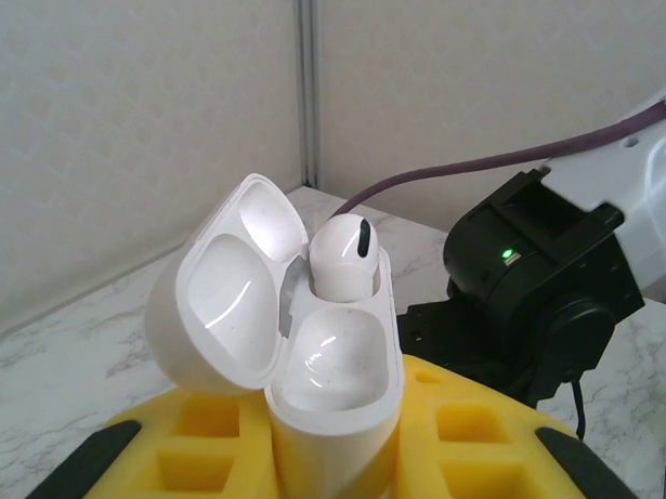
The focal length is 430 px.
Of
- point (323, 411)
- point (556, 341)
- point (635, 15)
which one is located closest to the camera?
point (323, 411)

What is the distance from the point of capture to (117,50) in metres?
0.58

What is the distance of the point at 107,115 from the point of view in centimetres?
59.8

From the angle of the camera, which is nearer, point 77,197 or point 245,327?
point 245,327

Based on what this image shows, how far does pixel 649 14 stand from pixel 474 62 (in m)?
0.23

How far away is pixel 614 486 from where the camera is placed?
5.3 cm

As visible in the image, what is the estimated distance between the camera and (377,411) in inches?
2.43

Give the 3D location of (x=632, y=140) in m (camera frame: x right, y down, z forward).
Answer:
(0.140, -0.051, 0.196)

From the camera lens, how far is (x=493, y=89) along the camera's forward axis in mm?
702

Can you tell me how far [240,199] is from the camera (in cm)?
8.9

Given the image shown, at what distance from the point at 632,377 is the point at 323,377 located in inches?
22.53

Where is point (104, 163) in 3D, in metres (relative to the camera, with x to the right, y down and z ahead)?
(-0.335, -0.126, 0.619)

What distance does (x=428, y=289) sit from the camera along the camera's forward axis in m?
0.64

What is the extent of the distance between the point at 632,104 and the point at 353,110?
48.9cm

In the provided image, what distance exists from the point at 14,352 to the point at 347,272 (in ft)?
2.01

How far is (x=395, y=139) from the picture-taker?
2.806ft

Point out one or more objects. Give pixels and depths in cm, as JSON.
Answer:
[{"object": "white case", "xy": [330, 369], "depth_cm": 7.2}]

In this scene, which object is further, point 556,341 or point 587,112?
point 587,112
